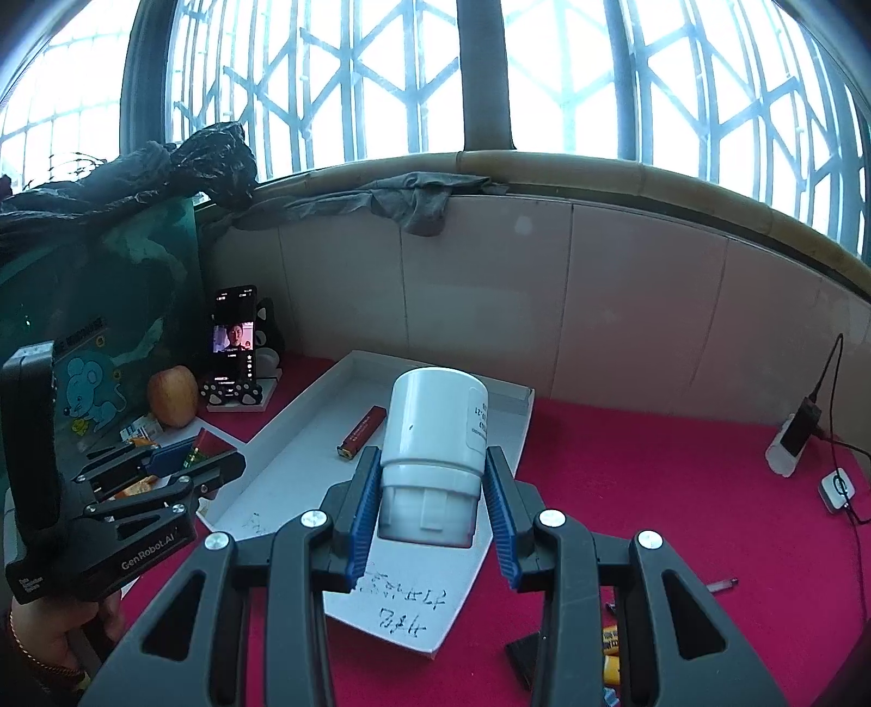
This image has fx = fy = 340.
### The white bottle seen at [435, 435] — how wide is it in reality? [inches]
Best guess: 1.3 in.

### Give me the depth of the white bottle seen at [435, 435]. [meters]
It's roughly 0.102 m from the lens.

